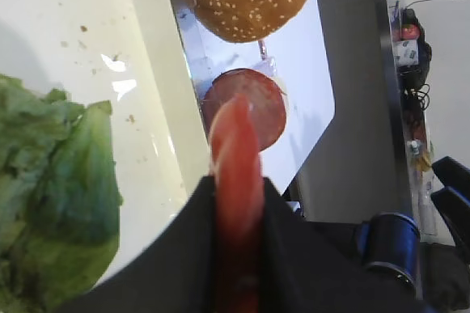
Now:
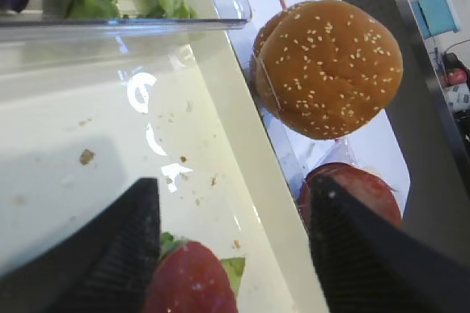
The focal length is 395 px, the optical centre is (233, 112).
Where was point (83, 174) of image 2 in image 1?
out of view
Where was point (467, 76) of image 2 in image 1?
[420, 33]
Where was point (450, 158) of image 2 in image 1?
[386, 109]
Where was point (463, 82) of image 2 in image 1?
[414, 39]
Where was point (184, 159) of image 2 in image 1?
[84, 29]
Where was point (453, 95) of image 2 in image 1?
[401, 50]
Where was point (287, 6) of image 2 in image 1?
out of view
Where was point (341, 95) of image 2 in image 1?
out of view
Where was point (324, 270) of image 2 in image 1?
on the gripper
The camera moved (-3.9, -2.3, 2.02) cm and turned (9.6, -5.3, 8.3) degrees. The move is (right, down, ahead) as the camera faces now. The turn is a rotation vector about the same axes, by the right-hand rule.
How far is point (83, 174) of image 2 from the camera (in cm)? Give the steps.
Match in image 1: out of view, so can't triangulate
Depth by eye ≈ 16.5 cm
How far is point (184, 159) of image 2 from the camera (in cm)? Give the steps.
Match in image 1: (84, 29)
Lens distortion: small
Corrected for the turn = (84, 29) rotated by (-9.6, 5.3, -8.3) degrees = (121, 116)
Parallax in x = 121 - 184 = -63 px
Pixels from centre = 121 - 233 = -112 px
Depth = (focal length × move right - pixels from centre × move ahead) / parallax = (395 × (-3.9) - (-112) × 2.02) / (-63) = (-1540.5 - (-226.24)) / (-63) = -1314.26 / (-63) = 20.9 cm
